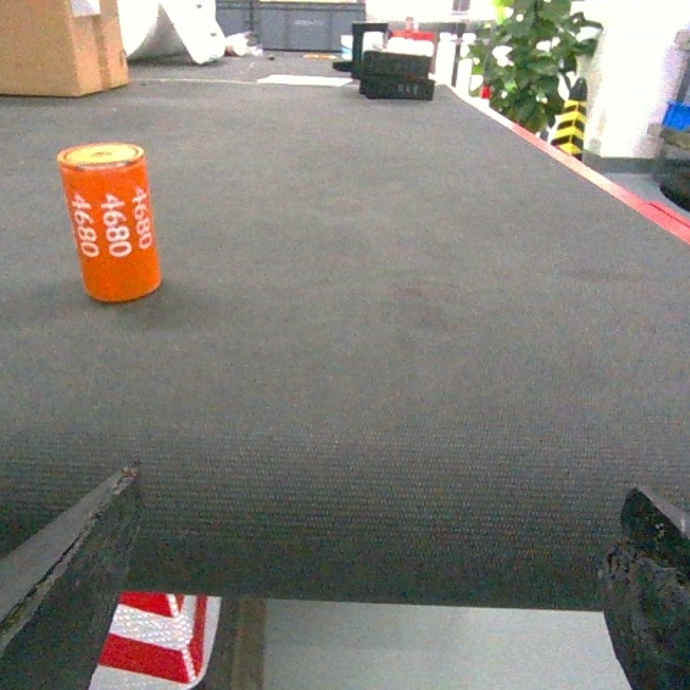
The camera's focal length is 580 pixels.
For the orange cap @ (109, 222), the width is forty-four millimetres.
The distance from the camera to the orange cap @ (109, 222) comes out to three hundred sixteen millimetres.
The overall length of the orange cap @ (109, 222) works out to ninety-one millimetres.
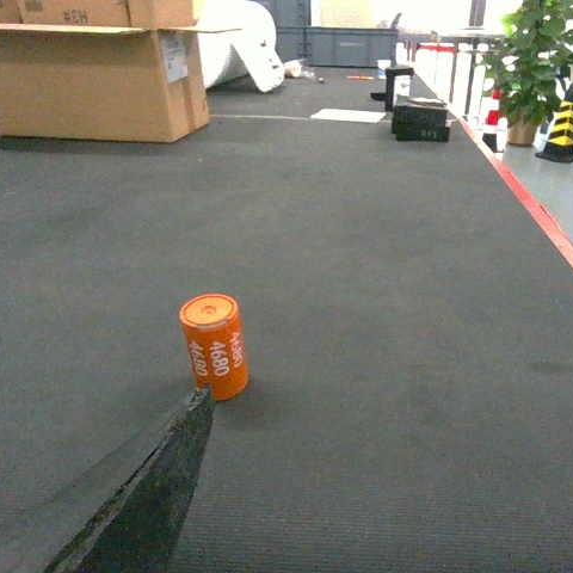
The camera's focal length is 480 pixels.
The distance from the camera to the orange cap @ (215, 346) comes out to three hundred eighty millimetres.
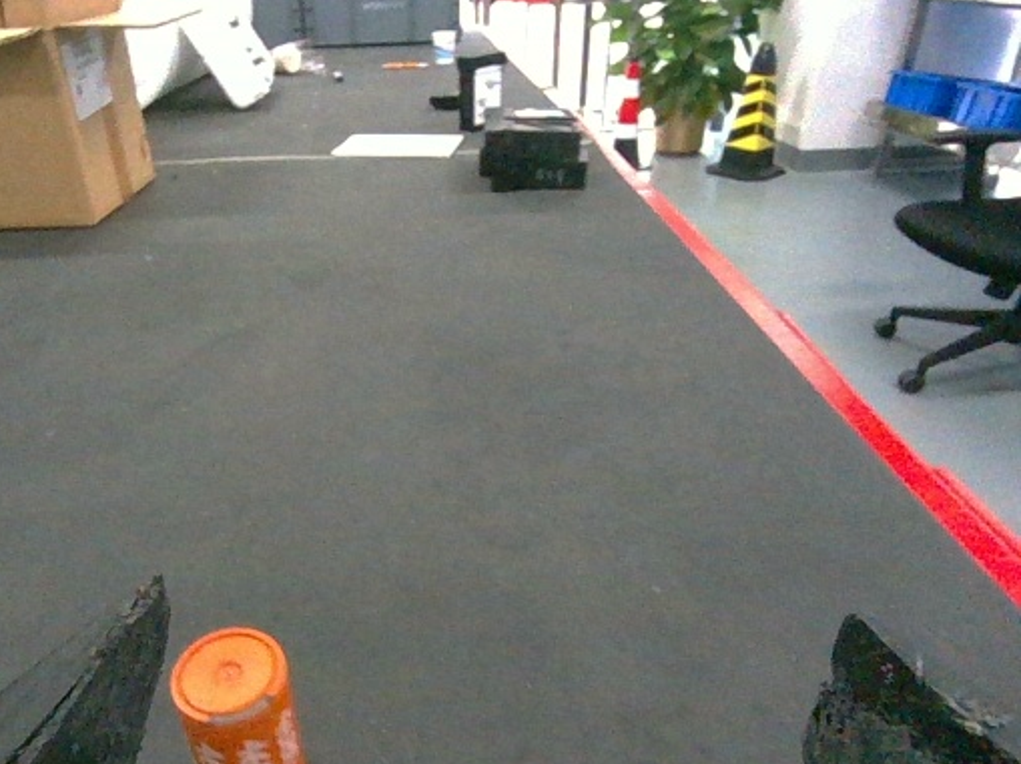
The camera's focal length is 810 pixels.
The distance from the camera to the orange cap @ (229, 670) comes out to three hundred twenty-two millimetres.
